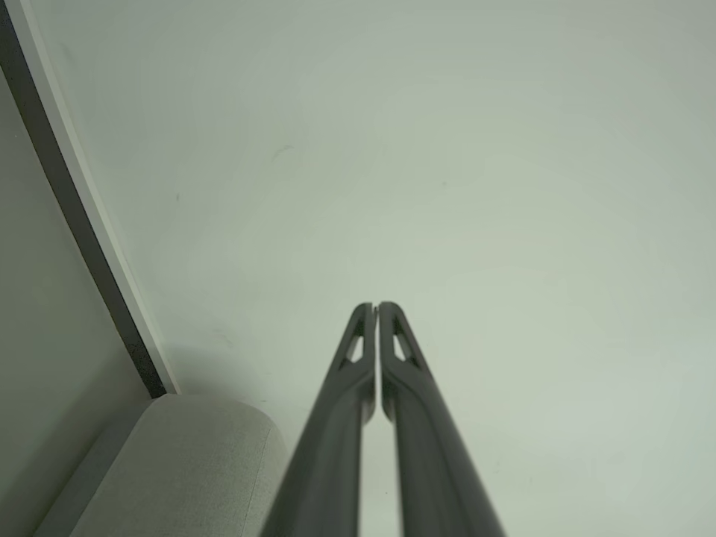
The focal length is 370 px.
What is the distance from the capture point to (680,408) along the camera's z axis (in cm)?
81.1

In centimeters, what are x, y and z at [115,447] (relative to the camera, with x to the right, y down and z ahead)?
(-40.0, 29.4, 58.1)

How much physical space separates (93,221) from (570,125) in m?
0.750

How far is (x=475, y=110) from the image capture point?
1.672 ft

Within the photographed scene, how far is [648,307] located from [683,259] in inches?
4.22

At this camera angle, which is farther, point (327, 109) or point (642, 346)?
point (642, 346)

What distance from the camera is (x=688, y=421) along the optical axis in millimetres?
838

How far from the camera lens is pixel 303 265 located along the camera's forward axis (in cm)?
64.6

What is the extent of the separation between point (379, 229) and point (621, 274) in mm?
445

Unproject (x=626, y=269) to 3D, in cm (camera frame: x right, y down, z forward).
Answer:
(47.6, 0.2, 62.9)

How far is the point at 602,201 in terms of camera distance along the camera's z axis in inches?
22.39

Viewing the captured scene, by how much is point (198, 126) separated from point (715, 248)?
0.869 meters

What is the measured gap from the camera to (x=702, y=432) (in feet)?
2.817

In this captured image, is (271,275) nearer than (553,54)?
No

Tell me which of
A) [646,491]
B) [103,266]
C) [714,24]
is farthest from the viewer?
[646,491]

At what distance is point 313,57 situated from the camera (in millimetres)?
484

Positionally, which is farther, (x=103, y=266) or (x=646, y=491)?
(x=646, y=491)

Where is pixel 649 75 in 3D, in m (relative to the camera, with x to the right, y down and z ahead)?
(0.392, -0.261, 0.477)

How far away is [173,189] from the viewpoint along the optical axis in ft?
1.904

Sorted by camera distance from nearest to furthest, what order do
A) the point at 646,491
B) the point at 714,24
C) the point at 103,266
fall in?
the point at 714,24, the point at 103,266, the point at 646,491

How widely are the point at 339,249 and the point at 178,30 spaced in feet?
1.214

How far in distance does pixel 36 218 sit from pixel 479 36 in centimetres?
68.5

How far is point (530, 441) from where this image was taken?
0.890 metres
